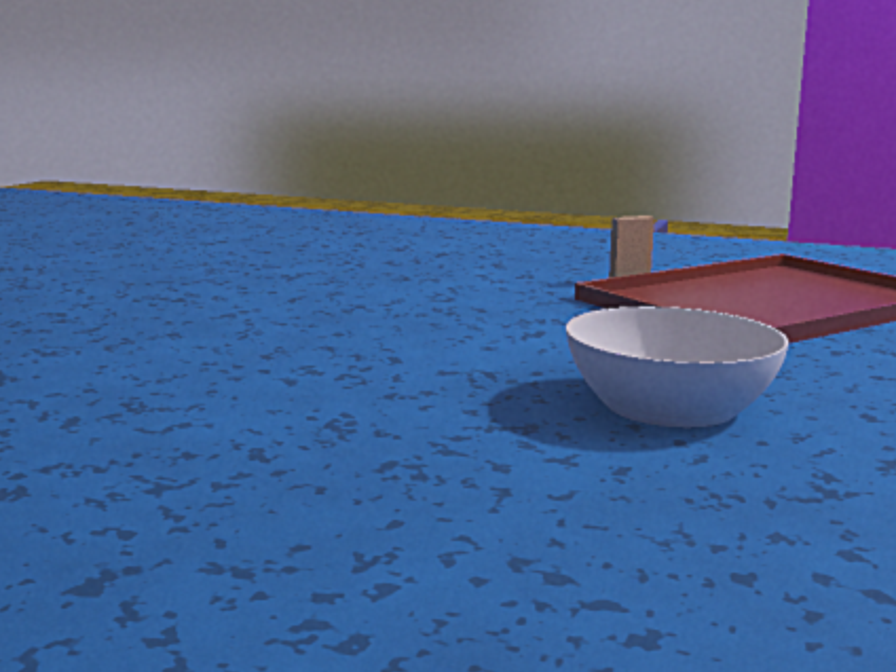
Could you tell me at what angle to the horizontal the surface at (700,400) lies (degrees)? ~59 deg.
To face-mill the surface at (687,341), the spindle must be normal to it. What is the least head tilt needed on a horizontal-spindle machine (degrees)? ~27 deg.
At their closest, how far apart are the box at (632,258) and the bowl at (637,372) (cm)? ~23.4 centimeters.
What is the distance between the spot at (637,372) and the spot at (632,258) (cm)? ~34.8 centimeters.
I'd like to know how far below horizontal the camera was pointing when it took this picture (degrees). ~15 deg.
